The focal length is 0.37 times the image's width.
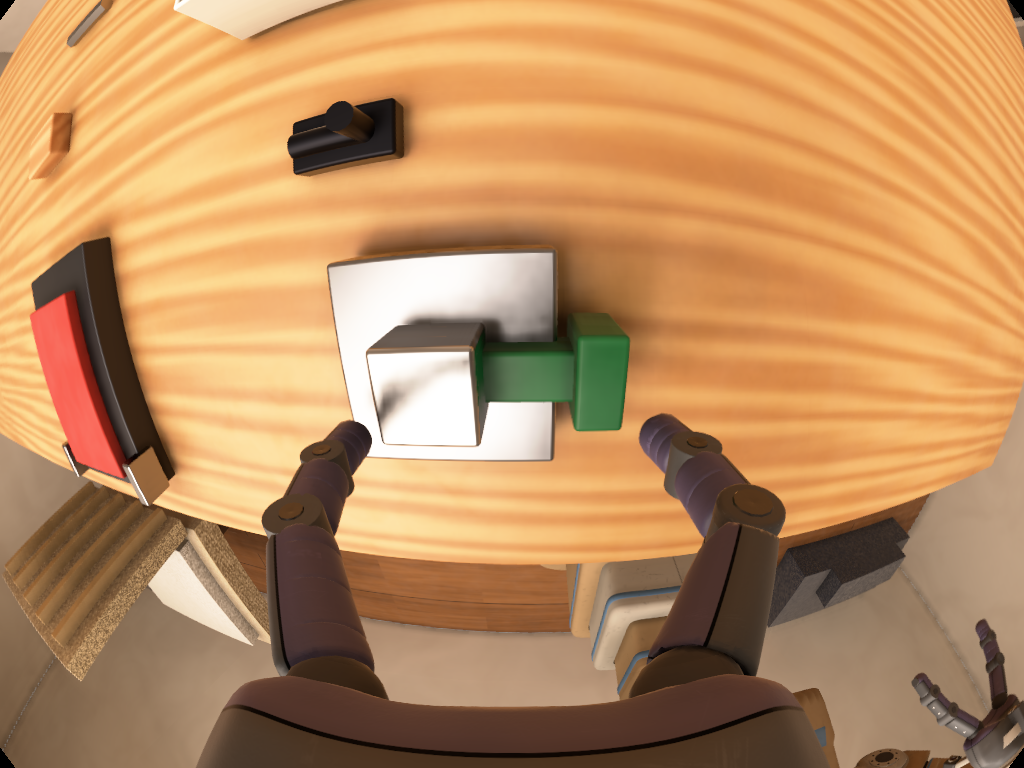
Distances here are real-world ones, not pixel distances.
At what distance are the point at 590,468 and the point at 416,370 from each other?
11.9 cm

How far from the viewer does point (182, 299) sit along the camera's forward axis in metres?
0.166

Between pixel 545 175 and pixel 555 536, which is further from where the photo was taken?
pixel 555 536

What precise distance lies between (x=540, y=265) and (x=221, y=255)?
0.173 meters

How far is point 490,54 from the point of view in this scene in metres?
0.118

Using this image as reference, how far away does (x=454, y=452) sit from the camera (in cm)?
16.2

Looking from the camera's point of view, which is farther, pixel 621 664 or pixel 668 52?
pixel 621 664

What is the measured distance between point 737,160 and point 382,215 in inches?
6.44

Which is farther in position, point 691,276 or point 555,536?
point 555,536

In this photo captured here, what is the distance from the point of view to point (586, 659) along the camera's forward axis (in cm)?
133.8

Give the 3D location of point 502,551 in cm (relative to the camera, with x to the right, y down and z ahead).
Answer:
(-0.6, 10.7, 22.5)

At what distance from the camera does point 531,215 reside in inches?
5.82

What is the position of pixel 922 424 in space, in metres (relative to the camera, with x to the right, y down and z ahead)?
(0.340, 0.034, 0.178)

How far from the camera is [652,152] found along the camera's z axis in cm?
13.3

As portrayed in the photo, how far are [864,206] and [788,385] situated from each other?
0.381 ft

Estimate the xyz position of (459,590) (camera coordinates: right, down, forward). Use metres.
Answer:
(-0.213, 0.837, 1.369)

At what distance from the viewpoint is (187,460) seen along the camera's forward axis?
0.216 meters

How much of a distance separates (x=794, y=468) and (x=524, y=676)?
1616mm

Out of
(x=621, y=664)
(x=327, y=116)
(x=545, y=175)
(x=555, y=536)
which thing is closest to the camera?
(x=327, y=116)

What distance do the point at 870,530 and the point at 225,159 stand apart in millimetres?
2390

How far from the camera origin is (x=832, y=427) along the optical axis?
182 mm

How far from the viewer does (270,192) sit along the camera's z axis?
0.143 meters

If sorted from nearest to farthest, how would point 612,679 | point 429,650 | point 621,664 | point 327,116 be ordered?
point 327,116
point 621,664
point 612,679
point 429,650
